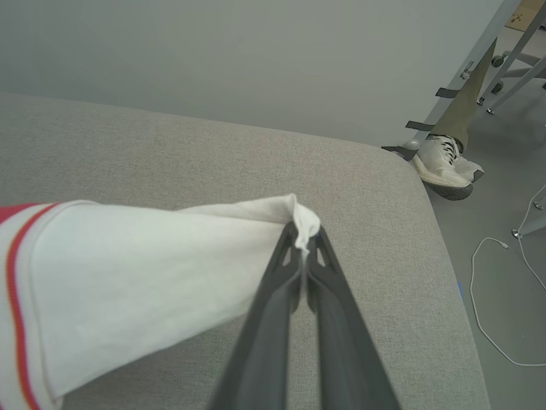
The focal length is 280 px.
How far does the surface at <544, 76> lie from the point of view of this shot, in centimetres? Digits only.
130.3
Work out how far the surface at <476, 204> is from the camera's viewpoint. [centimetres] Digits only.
91.5
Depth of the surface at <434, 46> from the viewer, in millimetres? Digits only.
485
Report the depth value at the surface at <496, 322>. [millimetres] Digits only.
678
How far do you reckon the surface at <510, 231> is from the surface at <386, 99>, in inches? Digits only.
27.2
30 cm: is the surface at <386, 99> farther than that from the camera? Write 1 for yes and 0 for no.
1
